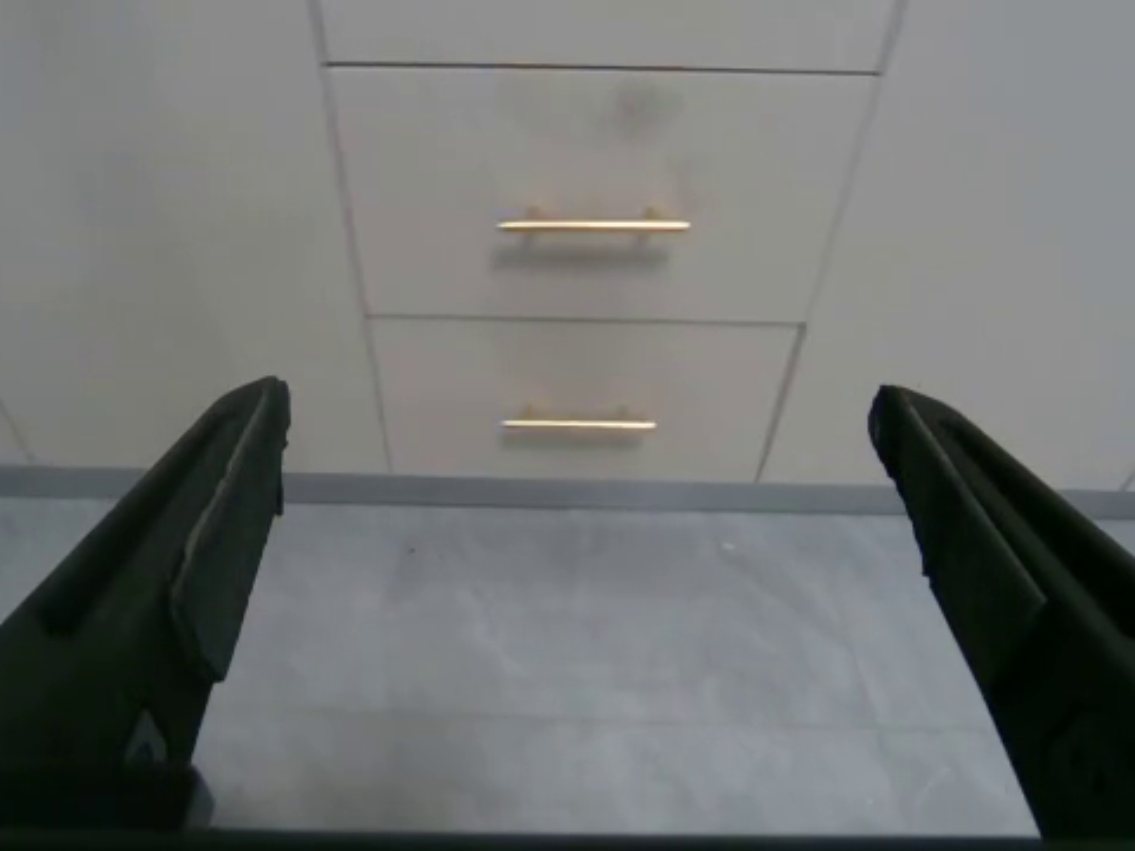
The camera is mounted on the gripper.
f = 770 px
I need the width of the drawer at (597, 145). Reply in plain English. In reality, the drawer at (597, 145) is 20.7 centimetres wide.
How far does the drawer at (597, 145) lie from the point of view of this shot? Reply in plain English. In this image, the depth of the drawer at (597, 145) is roughly 58.6 centimetres.
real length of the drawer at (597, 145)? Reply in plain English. The estimate for the length of the drawer at (597, 145) is 39.1 centimetres.
